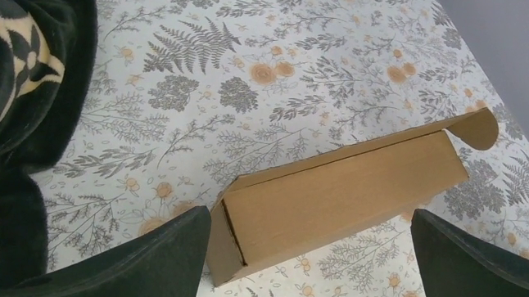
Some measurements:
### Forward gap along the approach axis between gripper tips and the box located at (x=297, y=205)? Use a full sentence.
Moving straight along its axis, the tool tip reaches the level of the box after 8.6 centimeters.

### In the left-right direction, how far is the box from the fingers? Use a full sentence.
Compared with the fingertips, the box sits off to the side by 1.5 centimeters to the left.

